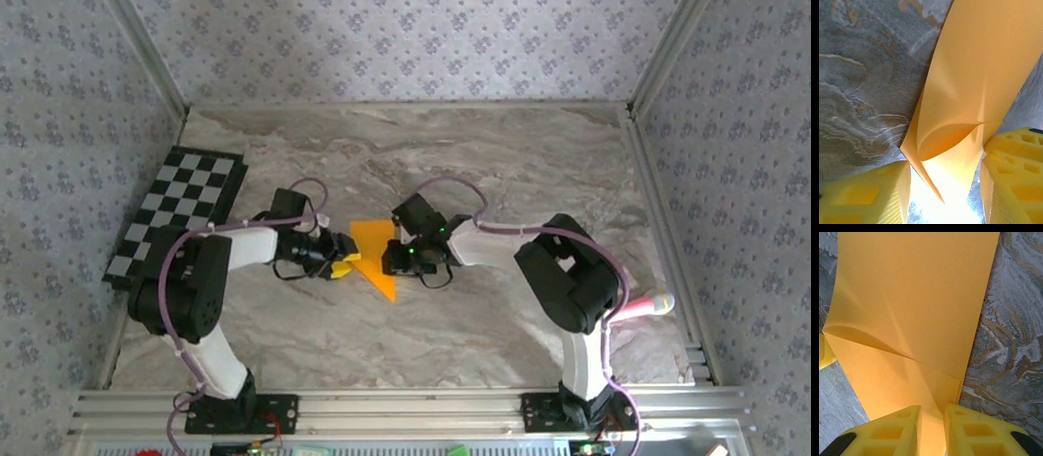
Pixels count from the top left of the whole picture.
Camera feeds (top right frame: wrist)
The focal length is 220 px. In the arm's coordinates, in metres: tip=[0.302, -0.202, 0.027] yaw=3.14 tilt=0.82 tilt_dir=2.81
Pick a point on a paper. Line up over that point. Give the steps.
Paper: at (995, 55)
Spot straight below the gripper: (922, 152)
Error right in the picture ≈ 0.047 m
Error up in the picture ≈ 0.032 m
Picture right, in the arm's axes = (cos(yaw), sin(yaw)) = (cos(3.14), sin(3.14)) = (-1.000, 0.002)
Picture up, in the arm's axes = (-sin(yaw), cos(yaw)) = (-0.002, -1.000)
Move = error right * picture right + error up * picture up = 0.047 * (-1.000, 0.002) + 0.032 * (-0.002, -1.000) = (-0.047, -0.032) m
Target = tip + move = (0.302, -0.202) + (-0.047, -0.032) = (0.255, -0.234) m
Distance to move = sqrt((-0.047)^2 + (-0.032)^2) = 0.057 m
Already lined up (within 0.02 m)? 0.057 >= 0.02, so no
